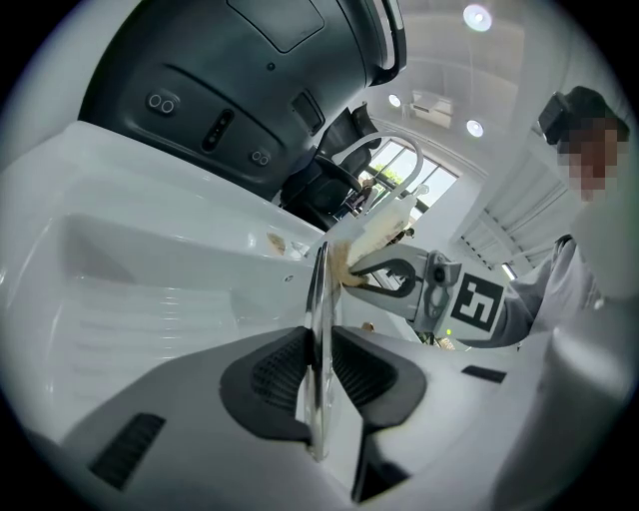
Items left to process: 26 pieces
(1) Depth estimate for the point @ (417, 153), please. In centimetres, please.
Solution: 26.2 centimetres from the camera.
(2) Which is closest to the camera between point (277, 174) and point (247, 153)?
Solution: Point (247, 153) sits closer.
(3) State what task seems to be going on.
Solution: Handling a thin item with grippers over a white basin
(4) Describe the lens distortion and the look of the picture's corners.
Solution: Fisheye distortion with dark corners
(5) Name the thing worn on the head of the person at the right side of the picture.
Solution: A dark cap or headgear
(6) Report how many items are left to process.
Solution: There are 26 pieces left to process.
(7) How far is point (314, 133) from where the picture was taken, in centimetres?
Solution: Maybe 34.4 centimetres.
